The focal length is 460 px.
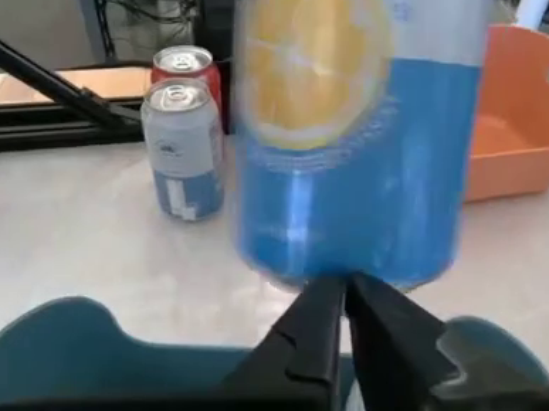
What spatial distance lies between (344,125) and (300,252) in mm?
34

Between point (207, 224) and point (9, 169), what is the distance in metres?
0.24

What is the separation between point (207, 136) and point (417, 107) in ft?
1.02

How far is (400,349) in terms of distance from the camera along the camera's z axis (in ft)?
0.23

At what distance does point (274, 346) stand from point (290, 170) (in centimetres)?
5.6

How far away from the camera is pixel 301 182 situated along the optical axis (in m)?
0.12

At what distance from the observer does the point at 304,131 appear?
0.368 ft

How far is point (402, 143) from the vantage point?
0.11 m

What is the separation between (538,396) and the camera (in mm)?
39

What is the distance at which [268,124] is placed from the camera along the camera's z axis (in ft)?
0.38

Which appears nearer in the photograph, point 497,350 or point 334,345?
point 334,345

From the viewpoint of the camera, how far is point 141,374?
0.27m

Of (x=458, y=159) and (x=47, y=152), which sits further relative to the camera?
(x=47, y=152)

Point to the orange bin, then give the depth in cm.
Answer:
(538, 112), 54.0 cm

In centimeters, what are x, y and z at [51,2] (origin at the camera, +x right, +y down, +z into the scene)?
(-126.6, -116.1, 272.2)

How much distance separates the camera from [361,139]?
0.11m

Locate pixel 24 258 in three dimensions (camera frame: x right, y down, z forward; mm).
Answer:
(-222, 48, 421)

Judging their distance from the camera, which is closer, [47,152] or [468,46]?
[468,46]
